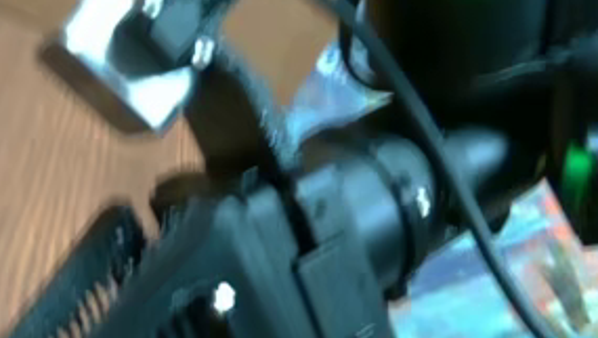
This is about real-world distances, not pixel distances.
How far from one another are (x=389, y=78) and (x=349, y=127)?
0.070ft

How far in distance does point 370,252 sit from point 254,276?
53 mm

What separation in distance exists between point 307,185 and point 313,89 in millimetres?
708

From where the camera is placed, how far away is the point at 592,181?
229mm

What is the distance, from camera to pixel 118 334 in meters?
0.157

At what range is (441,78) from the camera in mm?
221

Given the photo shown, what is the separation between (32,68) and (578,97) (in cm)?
60.8

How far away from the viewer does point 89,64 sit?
0.595ft

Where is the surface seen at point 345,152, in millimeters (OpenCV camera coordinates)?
(14, -5, 218)

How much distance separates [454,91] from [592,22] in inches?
1.82

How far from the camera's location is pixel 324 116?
90.1 cm

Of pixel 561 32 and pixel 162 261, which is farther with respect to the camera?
pixel 561 32

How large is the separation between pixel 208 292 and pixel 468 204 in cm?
9.8

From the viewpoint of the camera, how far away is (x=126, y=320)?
6.19 inches

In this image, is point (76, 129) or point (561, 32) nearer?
point (561, 32)

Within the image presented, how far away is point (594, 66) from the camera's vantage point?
0.742 ft

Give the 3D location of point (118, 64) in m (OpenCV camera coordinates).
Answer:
(-0.049, -0.028, 0.183)

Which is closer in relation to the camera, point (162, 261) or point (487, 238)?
point (162, 261)

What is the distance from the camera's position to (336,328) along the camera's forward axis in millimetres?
178

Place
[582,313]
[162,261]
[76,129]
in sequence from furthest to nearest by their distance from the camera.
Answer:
[582,313]
[76,129]
[162,261]

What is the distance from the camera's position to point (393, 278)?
8.59 inches

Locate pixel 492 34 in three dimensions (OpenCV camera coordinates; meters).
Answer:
(0.055, -0.038, 0.214)

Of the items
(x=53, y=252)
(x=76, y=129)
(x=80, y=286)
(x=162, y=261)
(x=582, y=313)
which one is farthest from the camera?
(x=582, y=313)
